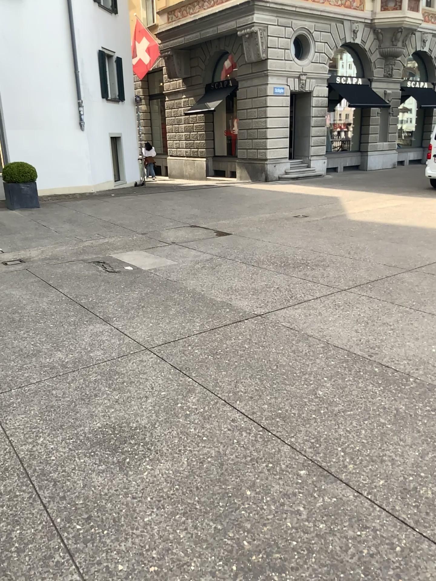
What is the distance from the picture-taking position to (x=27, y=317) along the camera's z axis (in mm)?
4266

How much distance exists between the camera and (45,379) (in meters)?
3.16

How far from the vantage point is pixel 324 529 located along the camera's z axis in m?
1.89

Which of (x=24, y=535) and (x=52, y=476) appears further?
(x=52, y=476)

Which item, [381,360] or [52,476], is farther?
[381,360]

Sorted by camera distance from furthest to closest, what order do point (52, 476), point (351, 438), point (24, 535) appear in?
point (351, 438), point (52, 476), point (24, 535)

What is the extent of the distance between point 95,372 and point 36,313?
144cm

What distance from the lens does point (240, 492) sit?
6.86ft

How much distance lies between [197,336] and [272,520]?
195 centimetres

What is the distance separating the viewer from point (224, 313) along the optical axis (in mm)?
4223

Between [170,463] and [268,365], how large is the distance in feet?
3.80

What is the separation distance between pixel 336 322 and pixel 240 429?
5.53ft

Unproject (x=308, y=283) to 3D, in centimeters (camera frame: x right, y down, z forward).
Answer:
(93, 0, 492)

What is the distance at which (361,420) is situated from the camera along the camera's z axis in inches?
102

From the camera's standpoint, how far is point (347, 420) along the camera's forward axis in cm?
260

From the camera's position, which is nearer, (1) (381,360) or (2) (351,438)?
(2) (351,438)

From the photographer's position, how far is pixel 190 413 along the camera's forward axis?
2.72m

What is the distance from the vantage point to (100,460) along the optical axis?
2.33 meters

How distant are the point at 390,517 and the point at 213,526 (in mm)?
709

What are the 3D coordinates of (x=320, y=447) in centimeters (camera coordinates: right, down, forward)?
(51, 80, 238)

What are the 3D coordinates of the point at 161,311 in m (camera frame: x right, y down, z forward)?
(-0.50, 0.24, 4.32)

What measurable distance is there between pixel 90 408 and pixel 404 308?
278cm

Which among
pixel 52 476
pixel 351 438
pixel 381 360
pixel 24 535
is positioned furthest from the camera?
pixel 381 360
